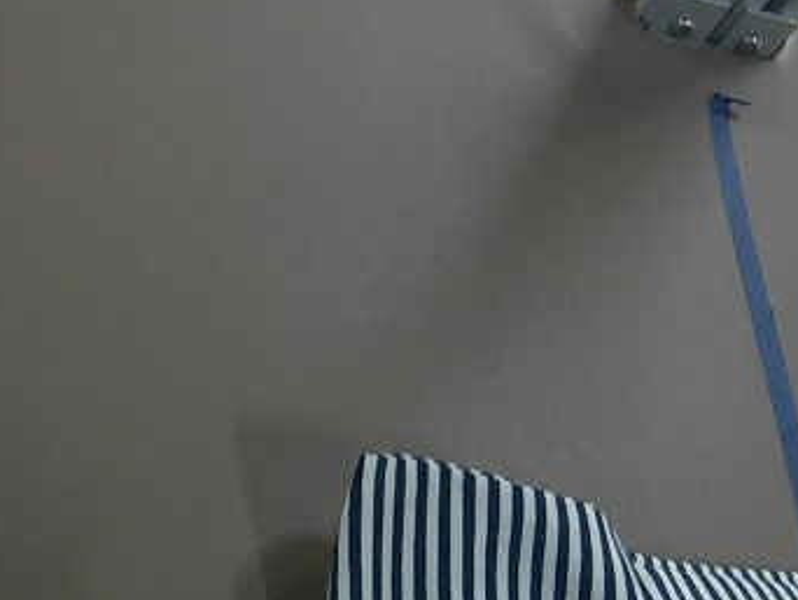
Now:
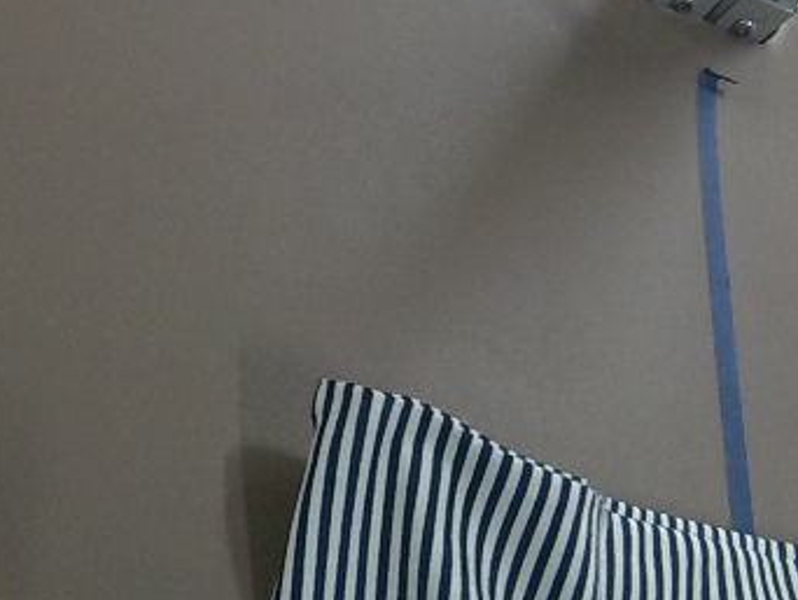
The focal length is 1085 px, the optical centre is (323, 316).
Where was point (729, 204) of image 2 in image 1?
[759, 233]
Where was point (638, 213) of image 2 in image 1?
[664, 257]
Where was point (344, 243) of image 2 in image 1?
[355, 334]
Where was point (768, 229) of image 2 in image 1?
out of view
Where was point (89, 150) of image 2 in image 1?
[73, 271]
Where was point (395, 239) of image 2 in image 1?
[409, 321]
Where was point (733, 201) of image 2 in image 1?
[764, 230]
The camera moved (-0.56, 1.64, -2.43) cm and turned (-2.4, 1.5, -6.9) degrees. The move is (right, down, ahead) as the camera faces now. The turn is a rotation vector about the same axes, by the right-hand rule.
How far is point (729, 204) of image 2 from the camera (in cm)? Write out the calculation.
In image 1: (759, 233)
Lens distortion: small
Corrected for the turn = (759, 233) rotated by (2.4, -1.5, 6.9) degrees = (737, 239)
Disparity in y = 239 - 204 = 35 px
Pixels from centre = 239 - 316 = -77 px
Depth = (focal length * move down - pixels from centre * move ahead) / disparity = (1085 * 1.64 - (-77) * (-2.43)) / 35 = (1779.4 - 187.11) / 35 = 1592.29 / 35 = 45.5 cm
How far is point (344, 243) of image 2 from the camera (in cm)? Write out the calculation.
In image 1: (355, 334)
Lens distortion: small
Corrected for the turn = (355, 334) rotated by (2.4, -1.5, 6.9) degrees = (327, 291)
Disparity in y = 291 - 243 = 48 px
Pixels from centre = 291 - 316 = -25 px
Depth = (focal length * move down - pixels from centre * move ahead) / disparity = (1085 * 1.64 - (-25) * (-2.43)) / 48 = (1779.4 - 60.75) / 48 = 1718.65 / 48 = 35.8 cm
